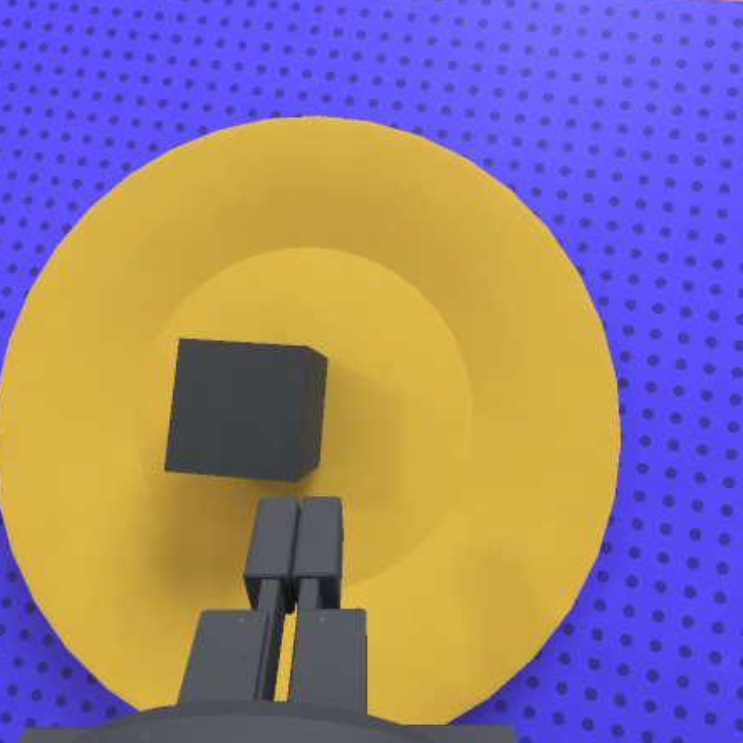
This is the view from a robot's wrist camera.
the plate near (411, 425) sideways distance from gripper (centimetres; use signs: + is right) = 3.8
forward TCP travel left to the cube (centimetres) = 5.1
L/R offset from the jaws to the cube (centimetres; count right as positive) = -2.6
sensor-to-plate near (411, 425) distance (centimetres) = 23.2
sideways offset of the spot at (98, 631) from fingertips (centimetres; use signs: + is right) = -9.6
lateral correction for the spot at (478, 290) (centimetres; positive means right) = 6.7
